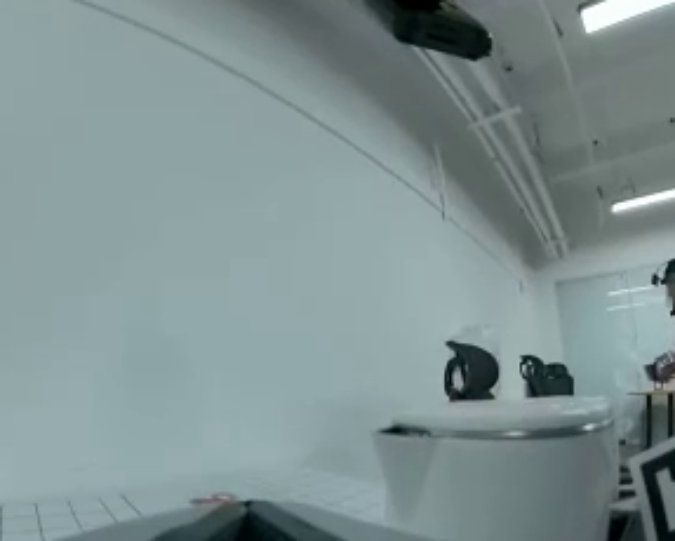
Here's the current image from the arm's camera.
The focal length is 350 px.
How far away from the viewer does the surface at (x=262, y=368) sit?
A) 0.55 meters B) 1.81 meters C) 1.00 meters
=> C
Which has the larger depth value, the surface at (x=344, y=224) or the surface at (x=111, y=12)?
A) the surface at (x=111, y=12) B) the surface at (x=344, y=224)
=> B
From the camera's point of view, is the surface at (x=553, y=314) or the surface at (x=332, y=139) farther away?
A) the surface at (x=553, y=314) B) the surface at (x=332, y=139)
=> A
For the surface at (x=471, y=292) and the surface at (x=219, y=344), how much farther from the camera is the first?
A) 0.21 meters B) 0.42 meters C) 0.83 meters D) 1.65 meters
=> D
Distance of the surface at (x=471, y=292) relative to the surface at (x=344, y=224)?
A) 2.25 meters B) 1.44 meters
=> B
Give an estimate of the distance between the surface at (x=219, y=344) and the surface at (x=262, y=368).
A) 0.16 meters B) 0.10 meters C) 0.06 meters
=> A
